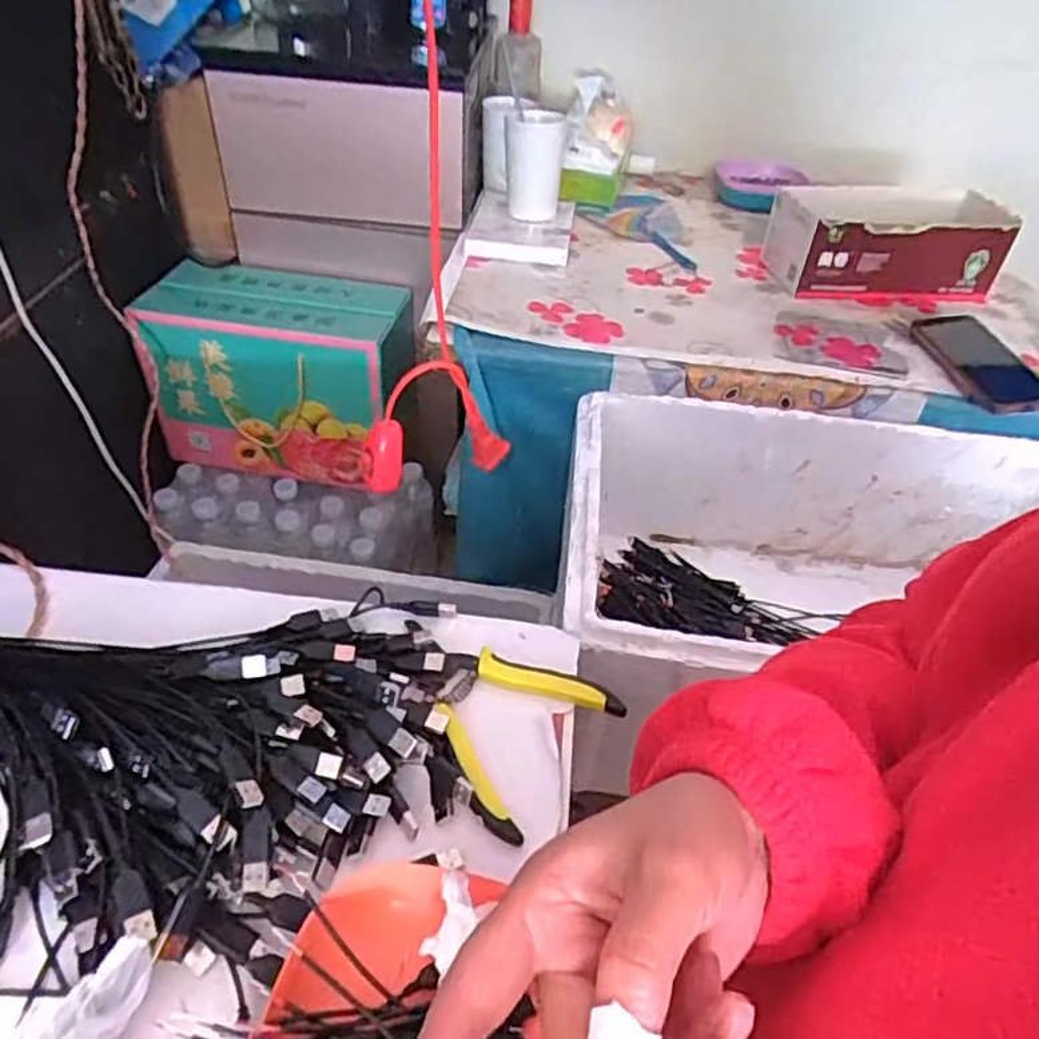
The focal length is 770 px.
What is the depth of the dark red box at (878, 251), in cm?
94.8
